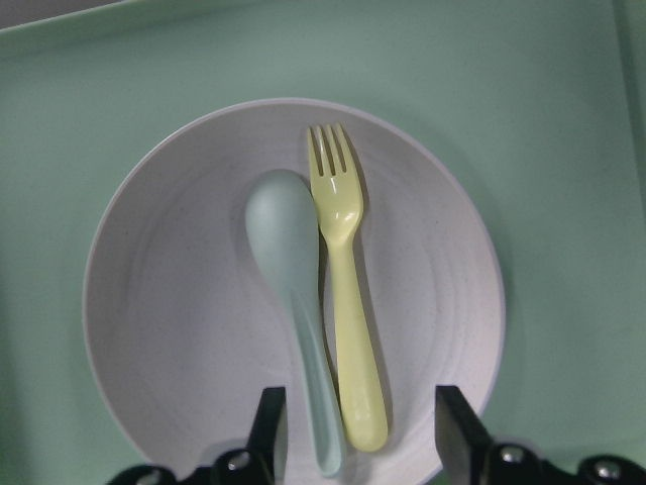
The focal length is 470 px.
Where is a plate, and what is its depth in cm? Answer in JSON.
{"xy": [189, 335], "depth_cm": 24.4}
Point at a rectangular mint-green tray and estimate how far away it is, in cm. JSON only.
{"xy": [521, 93], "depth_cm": 22.9}
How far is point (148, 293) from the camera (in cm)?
24.2
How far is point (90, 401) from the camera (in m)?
0.257
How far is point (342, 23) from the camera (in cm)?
23.7
